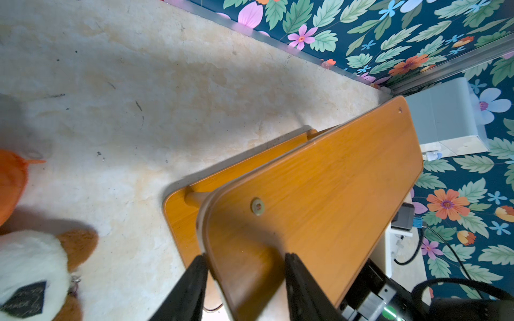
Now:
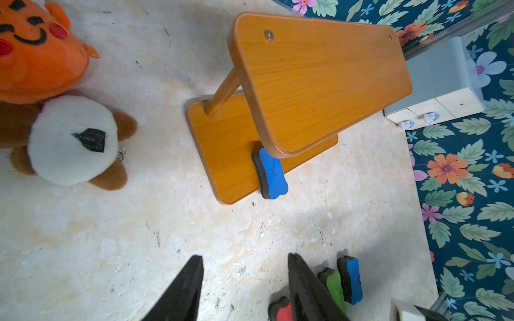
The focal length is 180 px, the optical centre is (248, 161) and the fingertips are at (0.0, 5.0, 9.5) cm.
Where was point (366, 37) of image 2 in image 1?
[377, 126]
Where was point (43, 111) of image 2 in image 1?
out of view
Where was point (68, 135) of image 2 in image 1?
out of view
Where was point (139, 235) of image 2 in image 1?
out of view
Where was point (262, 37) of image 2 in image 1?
[247, 215]
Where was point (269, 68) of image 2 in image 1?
[257, 258]
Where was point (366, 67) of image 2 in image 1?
[377, 167]
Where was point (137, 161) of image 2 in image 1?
[98, 284]
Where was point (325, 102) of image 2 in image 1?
[331, 258]
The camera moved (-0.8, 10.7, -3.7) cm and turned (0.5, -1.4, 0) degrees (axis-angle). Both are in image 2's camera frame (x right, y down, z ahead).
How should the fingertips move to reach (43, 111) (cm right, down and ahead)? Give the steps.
In image 1: out of view, so can't triangulate
Estimated depth ≈ 14.7 cm
Right of the camera ≈ -16.9 cm
Down from the camera ≈ -3.9 cm
From the fingertips = (right, down, depth) - fingertips = (-16.9, -3.9, 14.7) - (0.0, 5.0, 9.5) = (-16.9, -8.9, 5.2) cm
Between the fingers? no
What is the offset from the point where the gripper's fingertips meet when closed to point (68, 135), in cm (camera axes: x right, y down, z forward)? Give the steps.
In image 1: out of view, so can't triangulate
Estimated depth ≈ 14.8 cm
Right of the camera = (x - centre x) × depth / focal length = (68 - 248) × 14.8 / 180 = -14.8 cm
Down from the camera = (y - centre y) × depth / focal length = (135 - 161) × 14.8 / 180 = -2.1 cm
From the fingertips = (right, down, depth) - fingertips = (-14.8, -2.1, 14.8) - (0.0, 5.0, 9.5) = (-14.8, -7.1, 5.3) cm
Between the fingers? no
